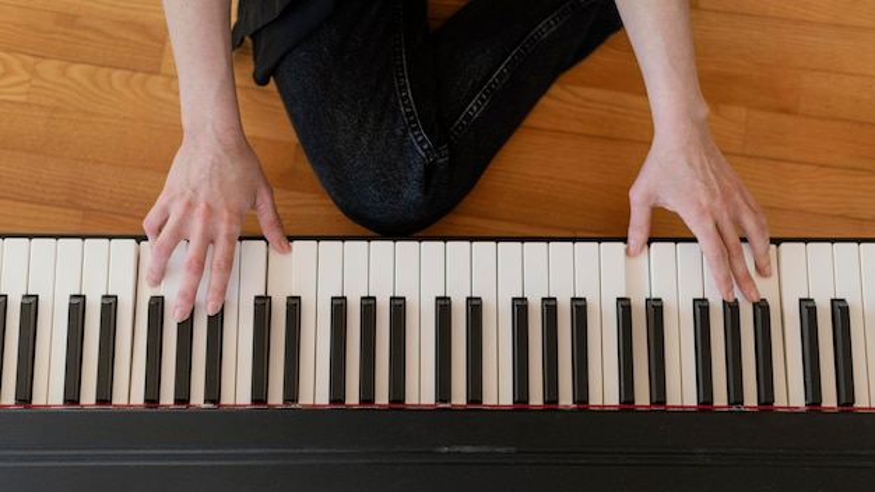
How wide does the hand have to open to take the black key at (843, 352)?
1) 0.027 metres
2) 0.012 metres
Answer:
2)
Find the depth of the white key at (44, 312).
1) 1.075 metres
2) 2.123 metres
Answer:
1)
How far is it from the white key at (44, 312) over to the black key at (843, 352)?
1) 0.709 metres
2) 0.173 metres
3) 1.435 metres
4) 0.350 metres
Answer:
1)
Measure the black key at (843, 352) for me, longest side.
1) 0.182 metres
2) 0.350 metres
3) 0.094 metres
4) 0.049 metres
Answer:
3)
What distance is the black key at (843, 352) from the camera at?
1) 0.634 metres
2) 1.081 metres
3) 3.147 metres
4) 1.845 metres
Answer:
2)
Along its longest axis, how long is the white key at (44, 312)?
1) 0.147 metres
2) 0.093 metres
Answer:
1)
